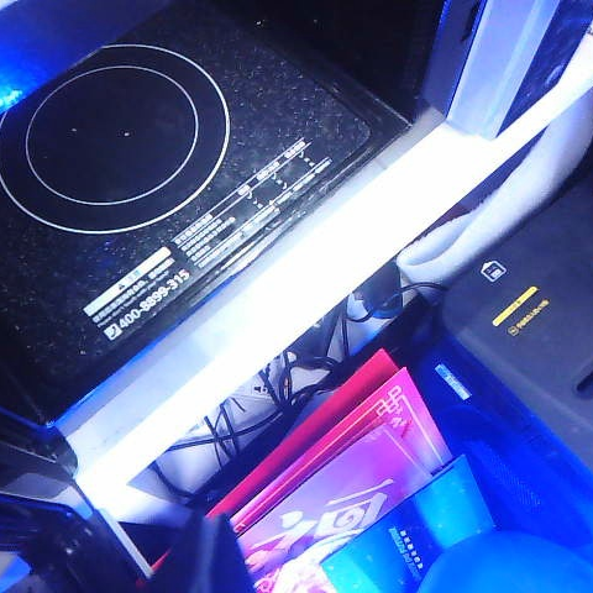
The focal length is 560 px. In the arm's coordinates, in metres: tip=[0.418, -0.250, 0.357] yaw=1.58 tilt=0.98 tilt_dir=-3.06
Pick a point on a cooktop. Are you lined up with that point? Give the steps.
Cooktop: at (41, 252)
Where the gripper would land if lowered vertically: (286, 565)
Offset right in the picture ≈ -0.151 m
Offset up in the picture ≈ 0.172 m
Picture right, in the arm's axes = (cos(yaw), sin(yaw)) = (cos(1.58), sin(1.58)) = (-0.009, 1.000)
Picture up, in the arm's axes = (-sin(yaw), cos(yaw)) = (-1.000, -0.009)
Move = offset right * picture right + offset up * picture up = -0.151 * (-0.009, 1.000) + 0.172 * (-1.000, -0.009) = (-0.171, -0.153) m
Target = tip + move = (0.418, -0.250) + (-0.171, -0.153) = (0.247, -0.403) m
Distance to move = sqrt((-0.171)^2 + (-0.153)^2) = 0.229 m
Lined up (within 0.02 m)? 0.229 >= 0.02, so no
